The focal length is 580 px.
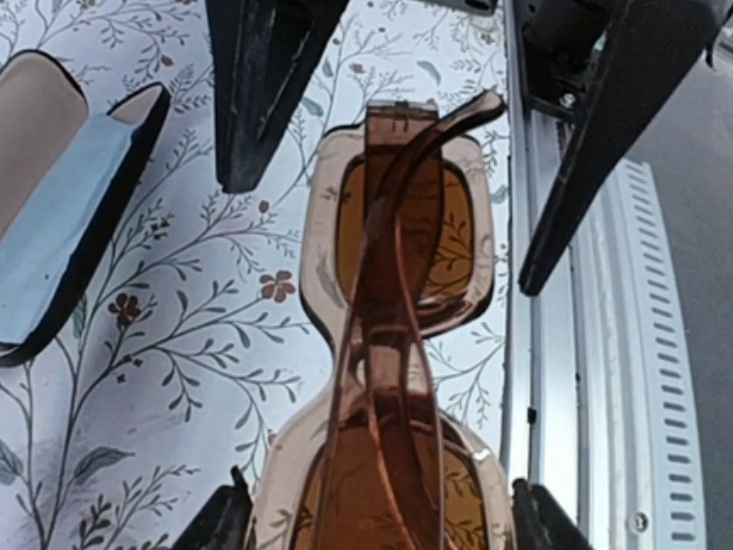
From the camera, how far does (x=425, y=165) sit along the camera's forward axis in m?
0.13

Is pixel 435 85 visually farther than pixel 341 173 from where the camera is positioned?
Yes

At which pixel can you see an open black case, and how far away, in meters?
[2,221], 0.231 meters

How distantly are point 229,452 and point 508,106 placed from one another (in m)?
0.32

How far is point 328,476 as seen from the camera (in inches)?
3.56

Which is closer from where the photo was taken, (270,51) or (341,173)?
(341,173)

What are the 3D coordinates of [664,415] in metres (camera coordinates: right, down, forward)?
(0.168, 0.083, 0.294)

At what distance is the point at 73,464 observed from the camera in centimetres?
20.6

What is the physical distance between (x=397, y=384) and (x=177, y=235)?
204mm

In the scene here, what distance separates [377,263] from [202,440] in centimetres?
14.8

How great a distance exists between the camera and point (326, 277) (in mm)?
123

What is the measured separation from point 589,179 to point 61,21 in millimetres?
371

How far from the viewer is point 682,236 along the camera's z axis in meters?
0.39

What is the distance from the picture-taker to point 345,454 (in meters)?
0.09

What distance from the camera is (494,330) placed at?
0.30 m

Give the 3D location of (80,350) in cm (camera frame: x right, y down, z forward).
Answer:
(-12.4, 3.5, 23.1)

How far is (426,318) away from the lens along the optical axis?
11.6 centimetres

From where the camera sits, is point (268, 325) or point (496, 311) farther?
point (496, 311)

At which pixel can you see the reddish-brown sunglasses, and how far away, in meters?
[392, 314], 0.112 meters
